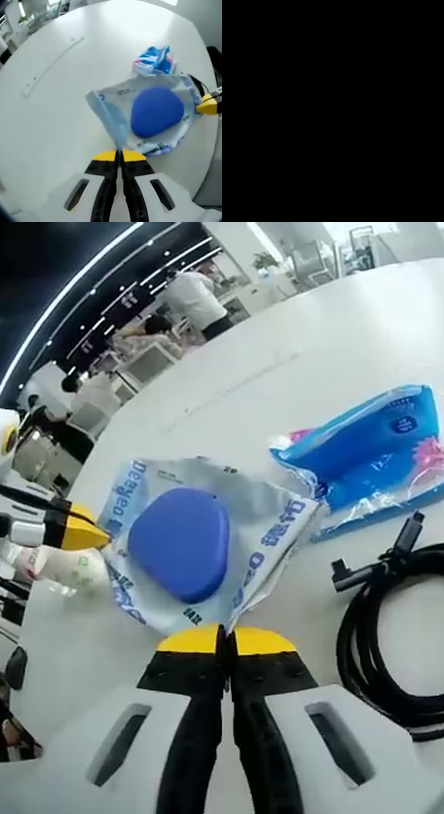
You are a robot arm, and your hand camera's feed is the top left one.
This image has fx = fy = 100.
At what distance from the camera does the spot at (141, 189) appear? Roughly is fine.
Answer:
About 5 cm.
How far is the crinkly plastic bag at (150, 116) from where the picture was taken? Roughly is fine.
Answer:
About 14 cm.
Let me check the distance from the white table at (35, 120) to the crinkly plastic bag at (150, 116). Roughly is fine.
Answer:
About 26 cm.
